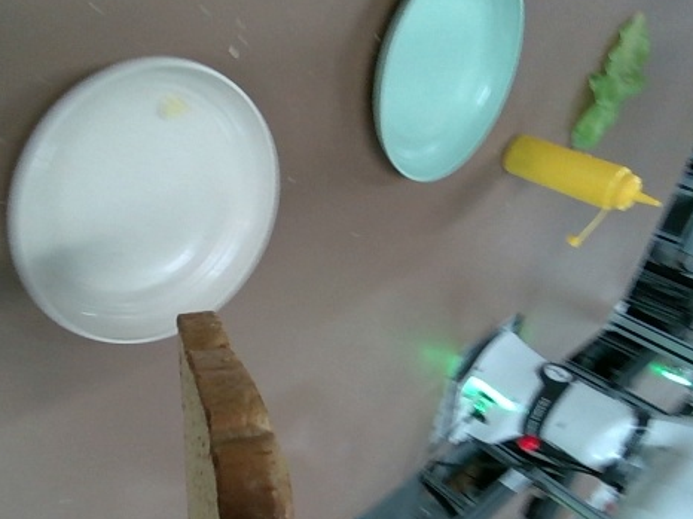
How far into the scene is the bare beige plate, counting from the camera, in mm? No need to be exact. about 398 millimetres
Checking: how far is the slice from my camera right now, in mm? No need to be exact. about 134 millimetres
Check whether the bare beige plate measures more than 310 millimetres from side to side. no
